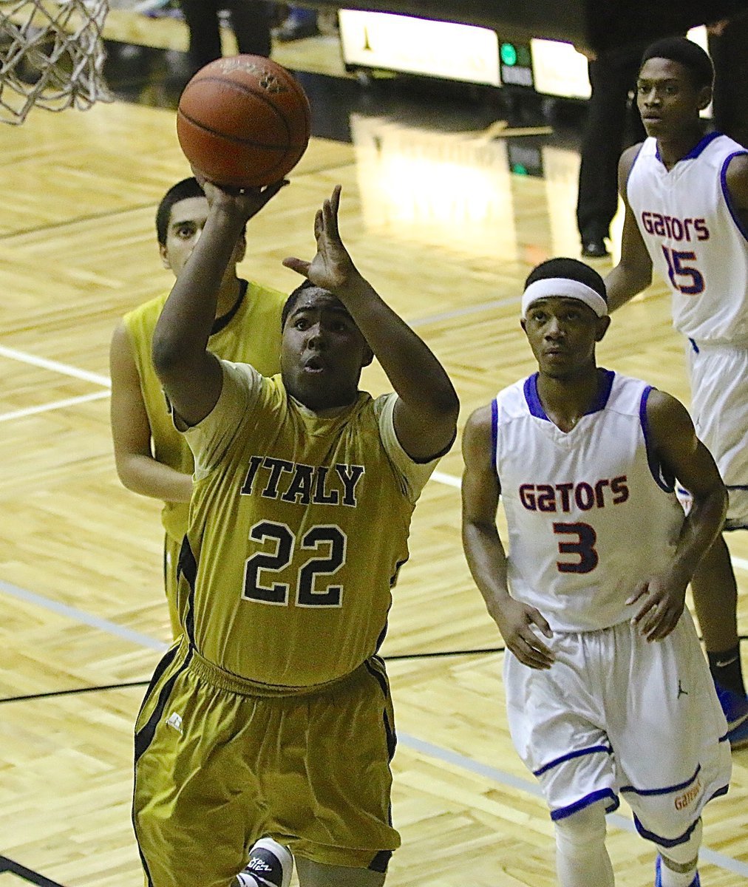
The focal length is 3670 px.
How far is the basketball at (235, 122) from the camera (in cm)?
723.0
